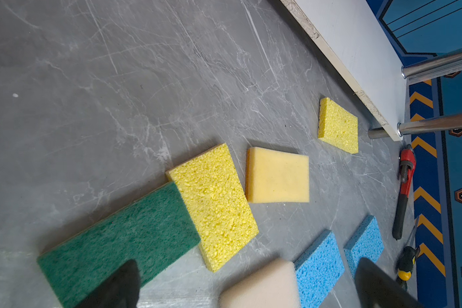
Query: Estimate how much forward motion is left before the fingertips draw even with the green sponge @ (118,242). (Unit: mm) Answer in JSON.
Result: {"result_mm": 75}
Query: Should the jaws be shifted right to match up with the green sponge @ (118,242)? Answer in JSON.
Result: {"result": false}
